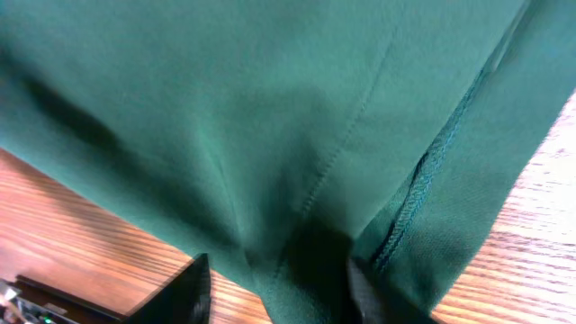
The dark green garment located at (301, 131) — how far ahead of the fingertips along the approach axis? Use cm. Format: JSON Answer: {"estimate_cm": 2.1}
